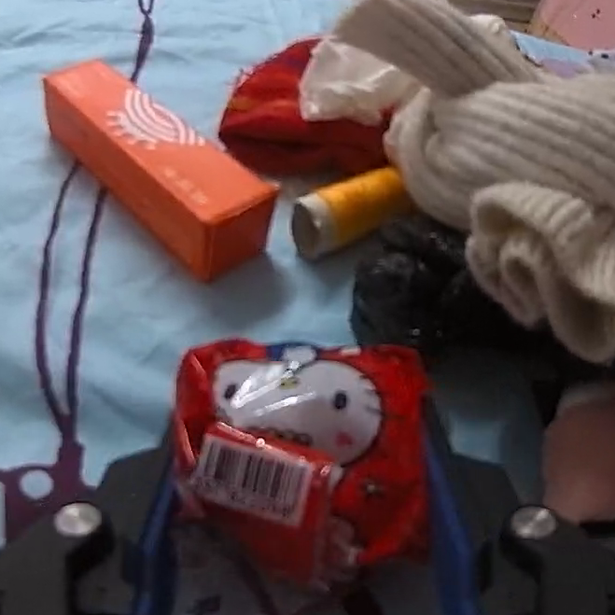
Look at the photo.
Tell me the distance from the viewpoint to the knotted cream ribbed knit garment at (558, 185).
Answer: 11.1 cm
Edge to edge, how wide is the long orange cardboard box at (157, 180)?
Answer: 3.1 cm
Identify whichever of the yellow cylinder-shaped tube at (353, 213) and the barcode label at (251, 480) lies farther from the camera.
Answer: the yellow cylinder-shaped tube
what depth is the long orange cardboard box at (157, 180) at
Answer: 14.7 cm
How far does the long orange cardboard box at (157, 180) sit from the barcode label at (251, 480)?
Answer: 8.5 cm
